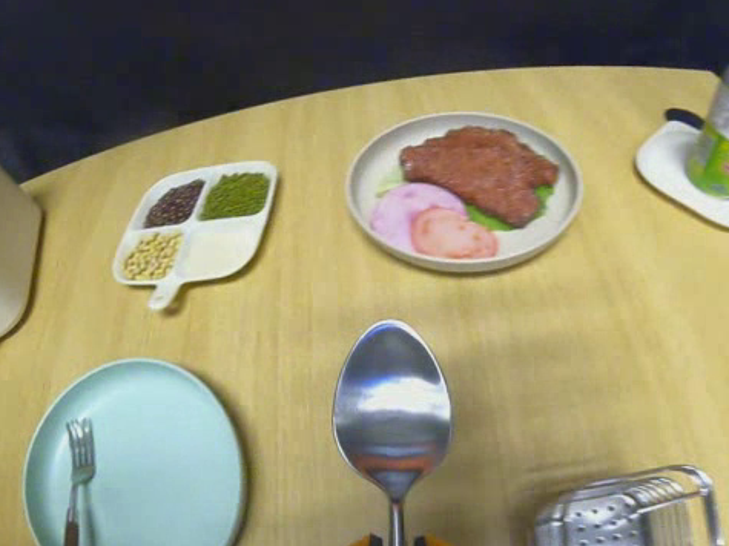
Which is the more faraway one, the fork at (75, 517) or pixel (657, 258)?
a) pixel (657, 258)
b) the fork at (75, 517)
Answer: a) pixel (657, 258)
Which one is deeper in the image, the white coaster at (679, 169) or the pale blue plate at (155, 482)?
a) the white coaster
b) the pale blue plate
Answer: a) the white coaster
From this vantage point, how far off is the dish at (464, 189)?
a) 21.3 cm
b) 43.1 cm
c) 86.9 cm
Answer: b) 43.1 cm
